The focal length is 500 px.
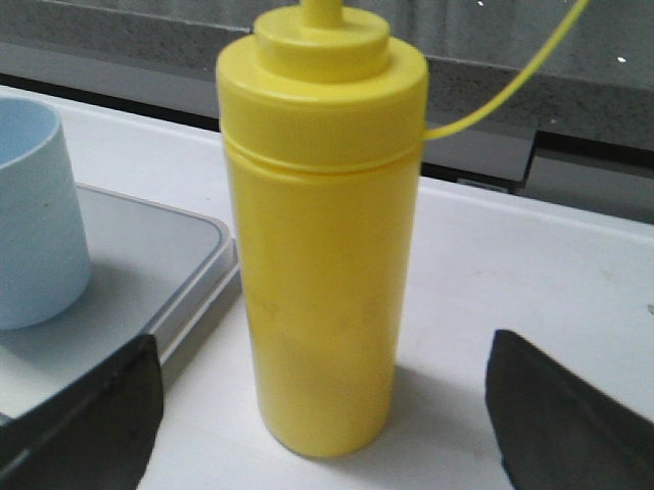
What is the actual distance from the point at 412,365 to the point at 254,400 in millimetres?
81

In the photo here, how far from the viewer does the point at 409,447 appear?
222mm

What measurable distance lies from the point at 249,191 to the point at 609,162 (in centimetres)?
32.2

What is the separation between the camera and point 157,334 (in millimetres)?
231

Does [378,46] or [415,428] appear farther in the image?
[415,428]

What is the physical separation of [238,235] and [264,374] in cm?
6.4

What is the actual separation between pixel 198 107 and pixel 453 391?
1.136ft

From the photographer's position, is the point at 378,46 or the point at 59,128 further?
the point at 59,128

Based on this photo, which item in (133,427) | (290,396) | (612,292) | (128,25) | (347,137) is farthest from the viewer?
(128,25)

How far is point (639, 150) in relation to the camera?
36.6cm

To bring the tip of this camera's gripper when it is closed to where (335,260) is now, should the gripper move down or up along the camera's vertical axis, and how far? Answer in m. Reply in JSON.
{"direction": "up", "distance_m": 0.024}

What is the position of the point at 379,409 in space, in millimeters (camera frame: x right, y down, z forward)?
(24, 75, 214)

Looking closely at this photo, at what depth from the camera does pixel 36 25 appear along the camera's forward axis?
0.475m

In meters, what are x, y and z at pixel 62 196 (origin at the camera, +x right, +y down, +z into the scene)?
(-0.108, -0.015, 0.209)

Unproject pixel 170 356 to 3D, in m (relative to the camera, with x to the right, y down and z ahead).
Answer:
(-0.079, 0.063, 0.260)

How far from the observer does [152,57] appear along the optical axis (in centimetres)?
44.5

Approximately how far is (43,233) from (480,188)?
0.310m

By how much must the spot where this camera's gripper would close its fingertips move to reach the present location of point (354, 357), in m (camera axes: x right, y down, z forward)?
(0.008, 0.012, 0.062)

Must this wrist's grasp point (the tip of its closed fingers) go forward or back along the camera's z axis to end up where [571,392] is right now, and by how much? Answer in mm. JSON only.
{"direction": "back", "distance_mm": 30}

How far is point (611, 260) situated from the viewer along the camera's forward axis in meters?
0.326

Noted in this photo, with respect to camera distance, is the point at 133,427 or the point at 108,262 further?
the point at 108,262

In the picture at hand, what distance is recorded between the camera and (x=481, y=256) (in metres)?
0.329

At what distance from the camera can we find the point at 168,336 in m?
0.239

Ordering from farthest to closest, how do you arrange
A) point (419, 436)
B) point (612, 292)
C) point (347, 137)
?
point (612, 292), point (419, 436), point (347, 137)

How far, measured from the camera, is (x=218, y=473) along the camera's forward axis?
0.696 ft

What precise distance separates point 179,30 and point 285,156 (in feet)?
1.110

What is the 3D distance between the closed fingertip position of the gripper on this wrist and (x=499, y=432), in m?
0.037
